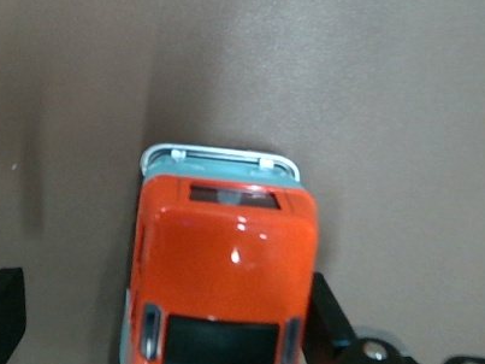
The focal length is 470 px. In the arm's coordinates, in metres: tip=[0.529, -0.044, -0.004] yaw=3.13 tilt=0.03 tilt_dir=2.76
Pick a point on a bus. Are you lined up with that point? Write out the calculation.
Bus: at (220, 305)
Where the gripper would land: (166, 283)
Offset right in the image ~ 0.014 m
Offset up in the image ~ 0.020 m (as if seen from straight overhead; perspective puts the point's pixel below the landing spot)
Image right, in the arm's axes = (cos(yaw), sin(yaw)) = (cos(3.13), sin(3.13)) = (-1.000, 0.012)
Image up, in the arm's axes = (-sin(yaw), cos(yaw)) = (-0.012, -1.000)
Move = offset right * image right + offset up * image up = 0.014 * (-1.000, 0.012) + 0.020 * (-0.012, -1.000) = (-0.014, -0.020) m
Goal = tip + move = (0.529, -0.044) + (-0.014, -0.020) = (0.515, -0.064) m
Length of the move = sqrt((-0.014)**2 + (-0.020)**2) = 0.024 m
Lined up (within 0.02 m)? 0.024 >= 0.02, so no
